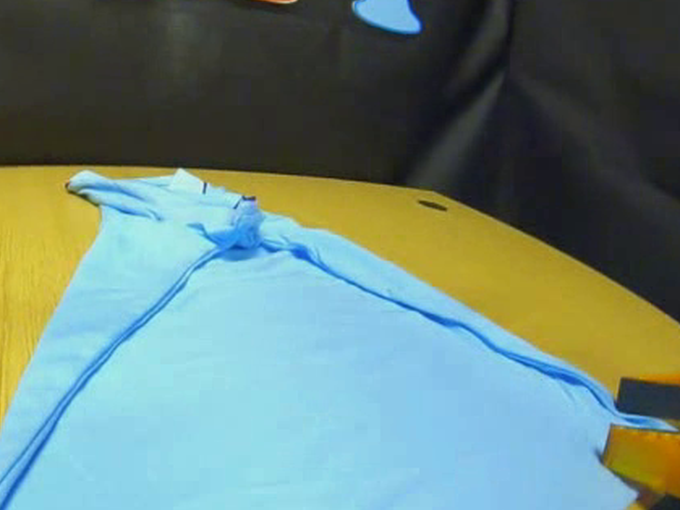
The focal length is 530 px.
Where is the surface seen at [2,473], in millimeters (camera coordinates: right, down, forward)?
(-113, 88, 137)

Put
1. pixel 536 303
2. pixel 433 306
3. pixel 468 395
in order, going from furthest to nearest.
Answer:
pixel 536 303, pixel 433 306, pixel 468 395

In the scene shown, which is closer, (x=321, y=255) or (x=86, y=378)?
(x=86, y=378)

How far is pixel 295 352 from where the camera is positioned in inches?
10.88

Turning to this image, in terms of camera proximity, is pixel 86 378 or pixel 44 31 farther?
pixel 44 31

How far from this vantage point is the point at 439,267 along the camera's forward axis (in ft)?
1.67

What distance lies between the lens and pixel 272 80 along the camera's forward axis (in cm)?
78.3

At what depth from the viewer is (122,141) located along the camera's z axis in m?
0.68

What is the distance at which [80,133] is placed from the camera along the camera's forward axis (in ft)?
2.11

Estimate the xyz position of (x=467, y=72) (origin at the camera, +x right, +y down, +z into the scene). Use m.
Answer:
(0.296, -0.409, 0.978)

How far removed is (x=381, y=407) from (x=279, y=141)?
25.59 inches

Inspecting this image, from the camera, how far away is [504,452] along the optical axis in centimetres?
23.6

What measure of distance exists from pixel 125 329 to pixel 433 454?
173mm

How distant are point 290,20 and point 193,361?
0.72 metres

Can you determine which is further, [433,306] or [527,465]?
[433,306]

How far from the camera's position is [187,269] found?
343 mm

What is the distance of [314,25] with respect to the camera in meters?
0.79

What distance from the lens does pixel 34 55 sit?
576 mm

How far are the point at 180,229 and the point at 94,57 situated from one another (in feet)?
1.33

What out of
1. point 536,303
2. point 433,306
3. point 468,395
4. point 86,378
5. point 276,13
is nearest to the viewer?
point 86,378

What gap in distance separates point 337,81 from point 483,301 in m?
0.55

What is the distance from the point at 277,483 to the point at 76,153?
25.08 inches

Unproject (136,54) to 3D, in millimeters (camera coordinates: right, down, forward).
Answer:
(-252, -335, 657)
